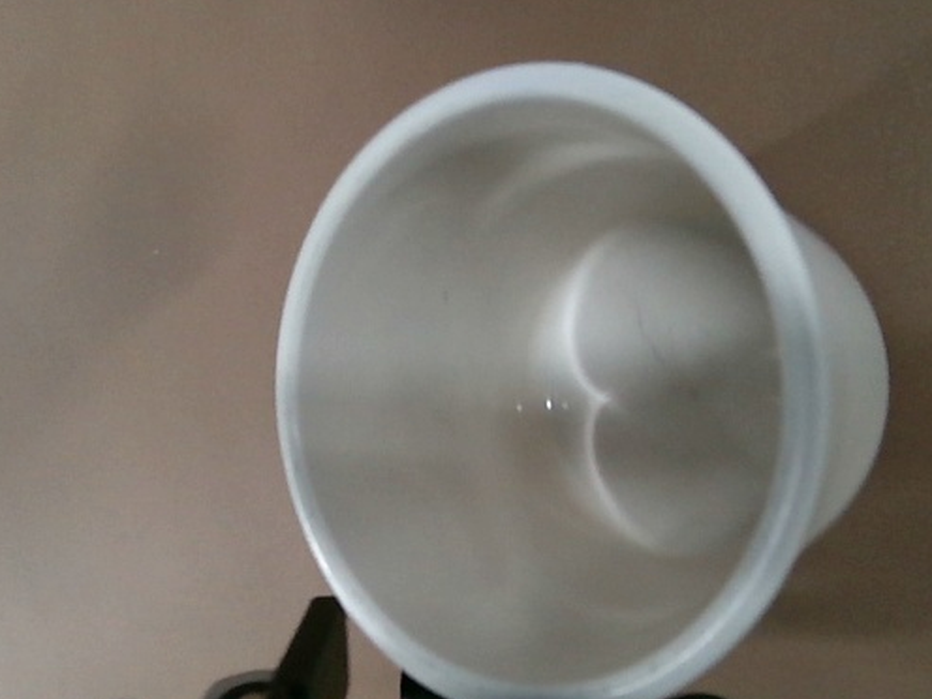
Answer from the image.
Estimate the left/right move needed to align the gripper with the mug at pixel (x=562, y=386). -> right by 33 millimeters
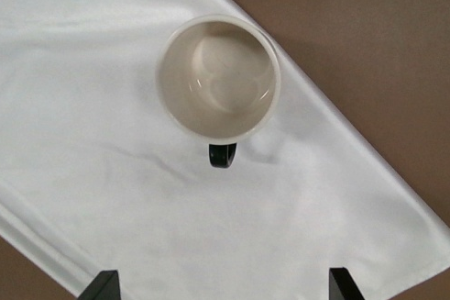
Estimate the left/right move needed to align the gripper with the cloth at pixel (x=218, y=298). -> left by 20 millimeters
